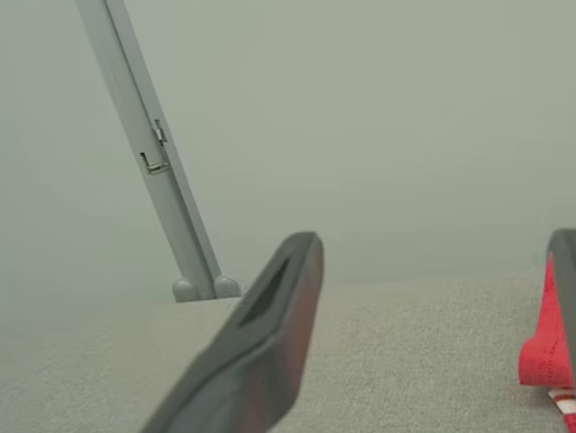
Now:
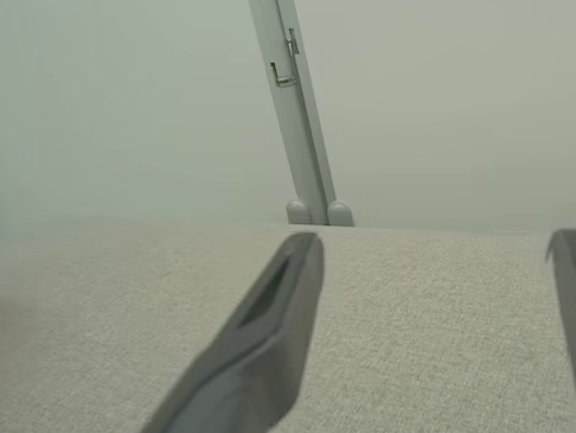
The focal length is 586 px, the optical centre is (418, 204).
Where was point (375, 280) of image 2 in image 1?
hidden
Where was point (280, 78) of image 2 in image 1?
[151, 166]
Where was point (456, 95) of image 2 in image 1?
[320, 164]
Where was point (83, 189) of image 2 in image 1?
out of view
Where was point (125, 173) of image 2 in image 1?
[1, 277]
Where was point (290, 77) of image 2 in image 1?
[162, 164]
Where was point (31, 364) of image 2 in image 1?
out of view
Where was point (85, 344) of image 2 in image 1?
out of view
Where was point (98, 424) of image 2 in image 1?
out of view
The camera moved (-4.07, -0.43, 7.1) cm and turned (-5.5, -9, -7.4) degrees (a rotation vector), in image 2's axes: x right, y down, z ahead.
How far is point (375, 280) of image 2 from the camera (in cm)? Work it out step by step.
Same point in image 1: hidden, so can't triangulate
Depth by eye ≈ 39.0 cm
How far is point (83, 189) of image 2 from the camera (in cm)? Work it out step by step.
Same point in image 1: out of view, so can't triangulate
Depth by eye ≈ 103.6 cm
